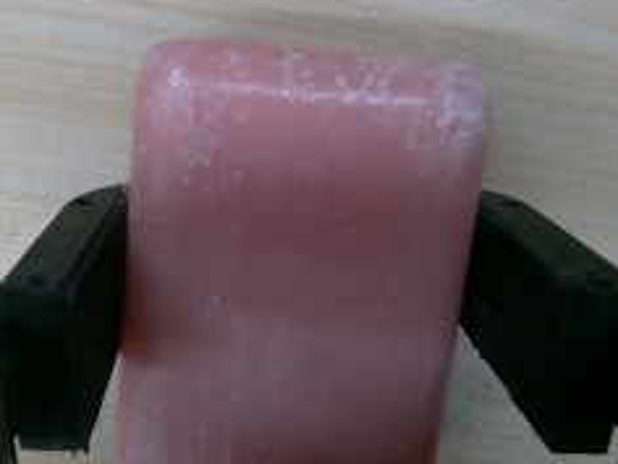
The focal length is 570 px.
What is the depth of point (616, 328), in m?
0.07
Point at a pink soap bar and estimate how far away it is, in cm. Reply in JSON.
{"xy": [307, 148], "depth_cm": 7.1}
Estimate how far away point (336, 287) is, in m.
0.07
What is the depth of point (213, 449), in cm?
7.8
